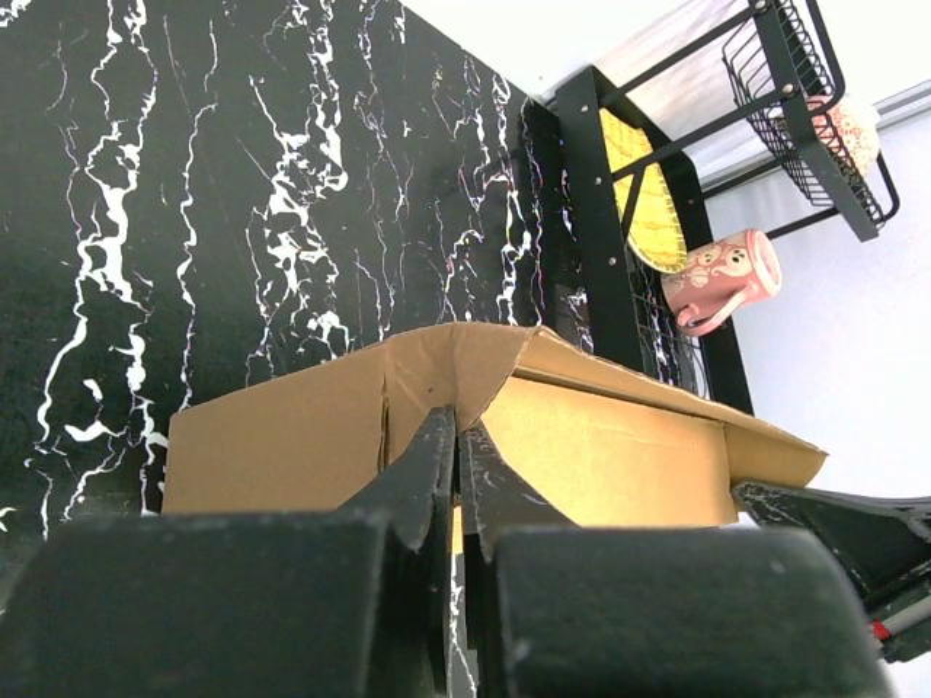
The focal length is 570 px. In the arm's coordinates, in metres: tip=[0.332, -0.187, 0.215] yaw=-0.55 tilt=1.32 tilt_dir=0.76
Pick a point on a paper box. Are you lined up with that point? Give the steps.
Paper box: at (243, 436)
Going straight down, the gripper lands at: (176, 486)
Error right in the image ≈ -0.010 m (measured in the arm's xy plane; from this camera angle, the point appears right of the landing spot)
Error up in the image ≈ 0.011 m
Image right, in the arm's axes = (cos(yaw), sin(yaw)) = (cos(-0.55), sin(-0.55)) = (0.853, -0.523)
Image up, in the arm's axes = (-sin(yaw), cos(yaw)) = (0.523, 0.853)
Move = error right × image right + error up × image up = -0.010 × (0.853, -0.523) + 0.011 × (0.523, 0.853) = (-0.003, 0.015) m
Goal = tip + move = (0.332, -0.187) + (-0.003, 0.015) = (0.329, -0.172) m
Distance to move = √((-0.003)² + 0.015²) = 0.015 m
Lined up (within 0.02 m)? 0.015 < 0.02, so yes
